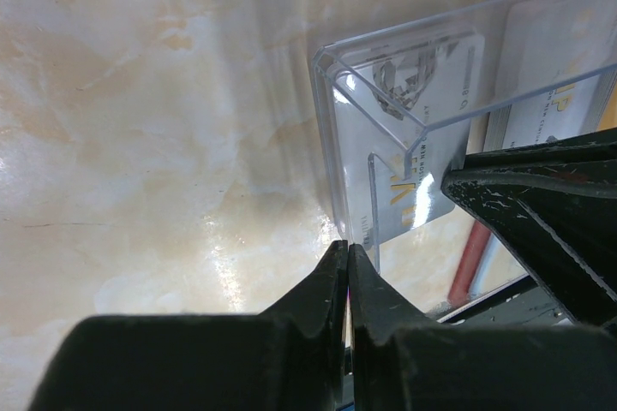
Query: sideways offset the white credit card near (x=427, y=77) vs gripper
Use cm.
Result: Right: 2.7 cm.
Query: Question for the scene: gripper goes 6.6 cm ahead in its facing direction — is the white credit card near (x=427, y=77) still beyond it?
Result: No.
